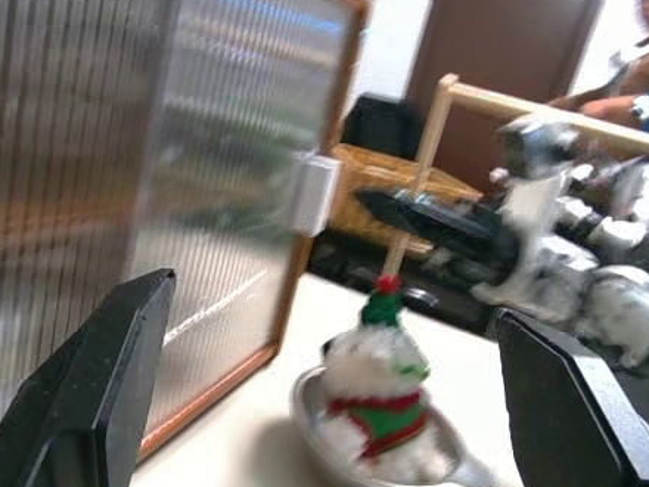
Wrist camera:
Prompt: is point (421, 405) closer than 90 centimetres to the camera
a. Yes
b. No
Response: a. Yes

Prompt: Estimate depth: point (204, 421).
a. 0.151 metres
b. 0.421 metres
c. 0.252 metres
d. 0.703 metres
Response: b. 0.421 metres

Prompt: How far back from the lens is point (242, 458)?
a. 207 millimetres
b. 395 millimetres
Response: b. 395 millimetres

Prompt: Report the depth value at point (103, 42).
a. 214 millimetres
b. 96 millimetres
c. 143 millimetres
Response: a. 214 millimetres

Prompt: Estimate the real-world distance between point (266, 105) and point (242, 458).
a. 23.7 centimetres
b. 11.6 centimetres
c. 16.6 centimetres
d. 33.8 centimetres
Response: a. 23.7 centimetres

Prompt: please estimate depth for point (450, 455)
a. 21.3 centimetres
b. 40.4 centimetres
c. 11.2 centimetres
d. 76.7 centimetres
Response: b. 40.4 centimetres

